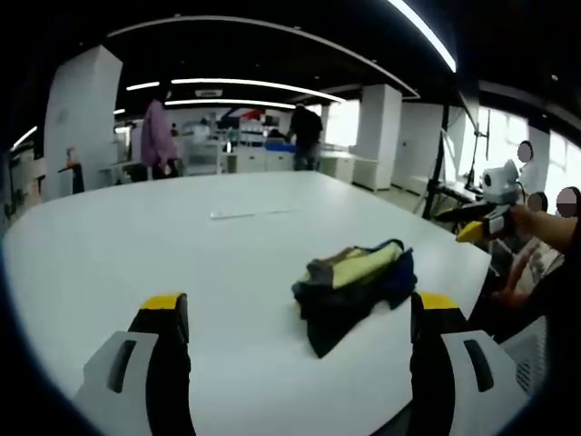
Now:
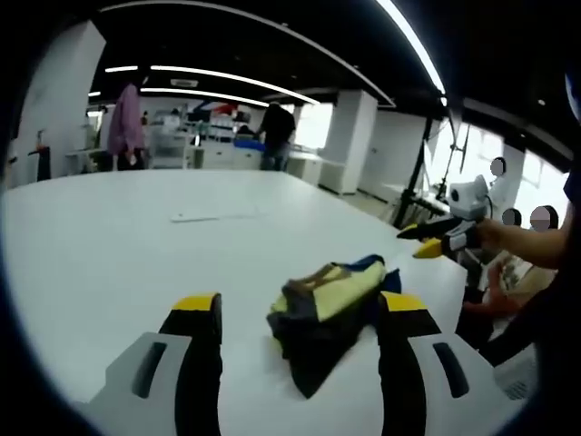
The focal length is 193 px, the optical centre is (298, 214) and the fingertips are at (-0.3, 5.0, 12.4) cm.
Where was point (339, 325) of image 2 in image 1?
[352, 295]
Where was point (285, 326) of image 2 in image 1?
[303, 291]
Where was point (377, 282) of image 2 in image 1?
[389, 259]
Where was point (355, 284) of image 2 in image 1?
[369, 261]
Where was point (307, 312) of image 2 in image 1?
[324, 280]
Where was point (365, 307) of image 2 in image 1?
[378, 282]
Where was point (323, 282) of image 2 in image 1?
[342, 259]
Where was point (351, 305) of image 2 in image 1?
[364, 277]
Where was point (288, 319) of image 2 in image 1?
[305, 285]
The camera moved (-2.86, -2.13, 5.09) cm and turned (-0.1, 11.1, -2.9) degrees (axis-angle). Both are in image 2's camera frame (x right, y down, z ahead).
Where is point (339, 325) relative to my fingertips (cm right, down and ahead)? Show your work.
Same point in image 1: (352, 295)
Lens distortion: too large to triangulate
Depth ≈ 19.8 cm
Right of the camera ≈ 4.9 cm
Down from the camera ≈ 13.2 cm
Offset = (right, down, depth) - fingertips = (4.9, 13.2, 19.8) - (-0.3, 5.0, 12.4) = (5.2, 8.2, 7.4) cm
Between the fingers? no
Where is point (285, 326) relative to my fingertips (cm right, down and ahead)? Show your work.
Same point in image 1: (303, 291)
Lens distortion: too large to triangulate
Depth ≈ 17.8 cm
Right of the camera ≈ -1.3 cm
Down from the camera ≈ 11.8 cm
Offset = (right, down, depth) - fingertips = (-1.3, 11.8, 17.8) - (-0.3, 5.0, 12.4) = (-1.0, 6.8, 5.4) cm
Between the fingers? no
